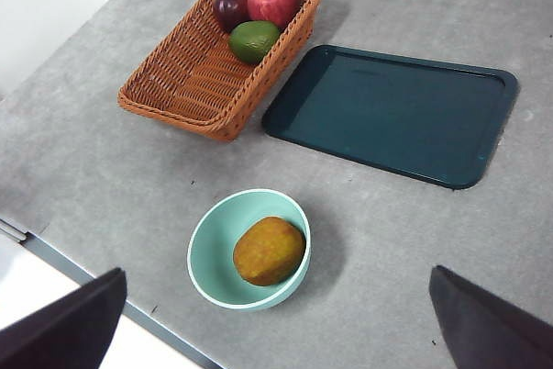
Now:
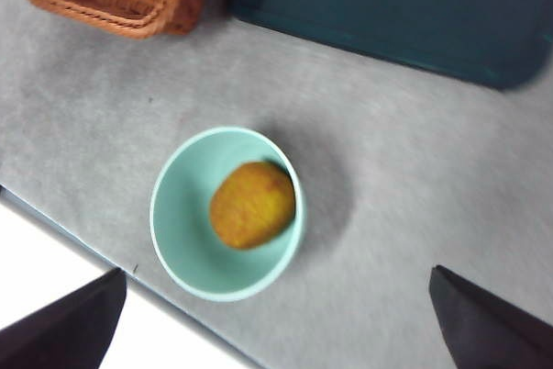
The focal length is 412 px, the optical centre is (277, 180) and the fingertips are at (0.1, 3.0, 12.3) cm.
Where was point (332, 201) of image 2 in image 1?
[329, 256]
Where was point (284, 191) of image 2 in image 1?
[296, 237]
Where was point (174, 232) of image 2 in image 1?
[203, 266]
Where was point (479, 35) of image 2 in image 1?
[436, 154]
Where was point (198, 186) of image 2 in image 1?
[225, 237]
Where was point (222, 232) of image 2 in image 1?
[243, 265]
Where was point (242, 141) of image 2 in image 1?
[268, 202]
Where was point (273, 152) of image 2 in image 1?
[292, 209]
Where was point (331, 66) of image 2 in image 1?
[334, 167]
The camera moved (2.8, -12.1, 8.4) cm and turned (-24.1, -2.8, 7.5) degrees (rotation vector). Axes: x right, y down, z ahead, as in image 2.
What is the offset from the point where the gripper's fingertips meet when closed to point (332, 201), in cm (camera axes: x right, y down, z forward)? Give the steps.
Same point in image 1: (329, 256)
Lens distortion: small
Without the rotation = (329, 256) rotated by (24.1, 2.8, -7.5) degrees = (349, 71)
Shift in y = 71 - 201 = -130 px
Pixels from centre = 71 - 180 = -109 px
Depth = (focal length · move down - pixels from centre · move ahead) / shift = (412 · (-12.1) - (-109) · 8.4) / (-130) = (-4985.2 - (-915.6)) / (-130) = -4069.6 / (-130) = 31.3 cm
Right of the camera = (x - centre x) · depth / focal length = (332 - 277) · 31.3 / 412 = 4.2 cm
Down from the camera = (y - centre y) · depth / focal length = (201 - 180) · 31.3 / 412 = 1.6 cm
Offset = (right, down, depth) - fingertips = (4.2, 1.6, 31.3) - (0.1, 3.0, 12.3) = (4.1, -1.4, 19.0) cm
Between the fingers? no
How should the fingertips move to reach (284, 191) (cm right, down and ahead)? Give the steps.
Same point in image 1: (296, 237)
Lens distortion: small
Without the rotation = (296, 237) rotated by (24.1, 2.8, -7.5) degrees = (313, 56)
Shift in y = 56 - 191 = -135 px
Pixels from centre = 56 - 180 = -124 px
Depth = (focal length · move down - pixels from centre · move ahead) / shift = (412 · (-12.1) - (-124) · 8.4) / (-135) = (-4985.2 - (-1041.6)) / (-135) = -3943.6 / (-135) = 29.2 cm
Right of the camera = (x - centre x) · depth / focal length = (284 - 277) · 29.2 / 412 = 0.5 cm
Down from the camera = (y - centre y) · depth / focal length = (191 - 180) · 29.2 / 412 = 0.8 cm
Offset = (right, down, depth) - fingertips = (0.5, 0.8, 29.2) - (0.1, 3.0, 12.3) = (0.4, -2.2, 16.9) cm
Between the fingers? no
